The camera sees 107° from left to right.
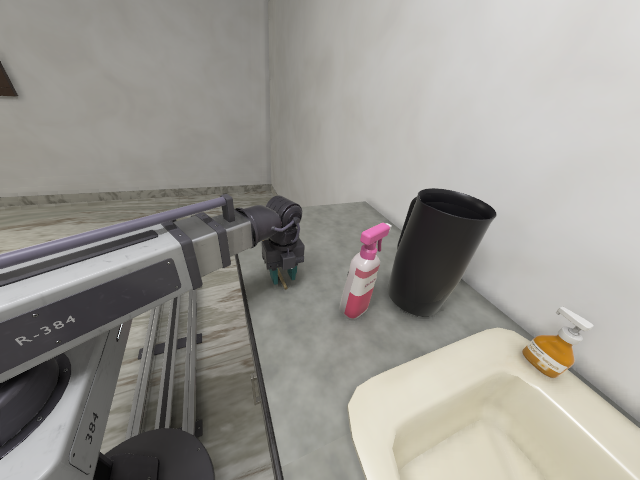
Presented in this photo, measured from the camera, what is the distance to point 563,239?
1.651 ft

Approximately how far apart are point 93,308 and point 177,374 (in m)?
1.16

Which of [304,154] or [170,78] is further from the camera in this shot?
[170,78]

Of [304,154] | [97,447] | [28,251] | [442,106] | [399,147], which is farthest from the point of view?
[304,154]

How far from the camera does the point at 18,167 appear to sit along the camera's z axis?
215.1 cm

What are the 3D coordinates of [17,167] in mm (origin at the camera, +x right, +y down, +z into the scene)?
(-2747, -658, 2148)

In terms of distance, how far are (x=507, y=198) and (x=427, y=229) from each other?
28.6cm

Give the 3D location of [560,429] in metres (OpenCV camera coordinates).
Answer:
(0.449, 0.354, 0.442)

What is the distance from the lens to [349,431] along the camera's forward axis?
1.261 feet

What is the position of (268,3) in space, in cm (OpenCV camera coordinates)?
(-47.5, -217.9, 218.0)

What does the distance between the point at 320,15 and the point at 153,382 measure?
211.3 cm

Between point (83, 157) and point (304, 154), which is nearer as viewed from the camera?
point (304, 154)

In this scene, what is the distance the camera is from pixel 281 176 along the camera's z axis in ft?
8.54

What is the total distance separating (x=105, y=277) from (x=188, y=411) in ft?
3.52

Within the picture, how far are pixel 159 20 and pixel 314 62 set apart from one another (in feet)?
5.24

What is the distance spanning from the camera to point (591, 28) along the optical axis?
16.85 inches

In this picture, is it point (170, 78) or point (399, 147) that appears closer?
point (399, 147)

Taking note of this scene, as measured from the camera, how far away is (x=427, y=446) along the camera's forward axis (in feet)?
1.55

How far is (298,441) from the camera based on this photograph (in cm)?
36.7

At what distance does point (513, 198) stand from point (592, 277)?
0.22 metres

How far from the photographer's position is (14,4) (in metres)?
1.69

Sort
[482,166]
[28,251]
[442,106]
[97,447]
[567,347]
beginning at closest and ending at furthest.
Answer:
[28,251], [97,447], [567,347], [482,166], [442,106]

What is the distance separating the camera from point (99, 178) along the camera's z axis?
241.9 cm
